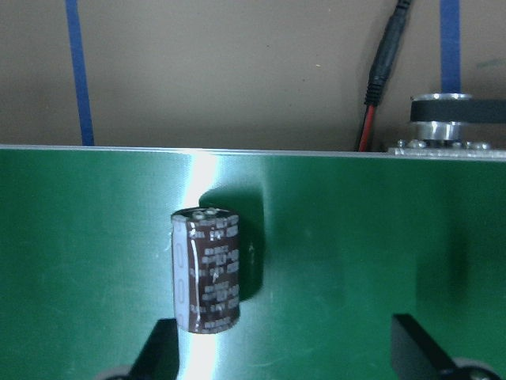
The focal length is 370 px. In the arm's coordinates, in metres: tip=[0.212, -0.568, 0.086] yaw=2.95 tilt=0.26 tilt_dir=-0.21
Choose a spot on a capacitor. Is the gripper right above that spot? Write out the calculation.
Capacitor: pixel (204, 233)
Spot straight below the gripper: (289, 309)
Error right in the picture ~ -0.032 m
Error up in the picture ~ 0.042 m
Picture right, in the arm's axes = (cos(yaw), sin(yaw)) = (cos(2.95), sin(2.95)) = (-0.982, 0.190)
Picture up, in the arm's axes = (-sin(yaw), cos(yaw)) = (-0.190, -0.982)
Move = error right * picture right + error up * picture up = -0.032 * (-0.982, 0.190) + 0.042 * (-0.190, -0.982) = (0.023, -0.047) m
Target = tip + move = (0.212, -0.568) + (0.023, -0.047) = (0.235, -0.615) m
Length of the move = sqrt(0.023**2 + (-0.047)**2) = 0.052 m
Lined up (within 0.02 m)? 0.052 >= 0.02, so no
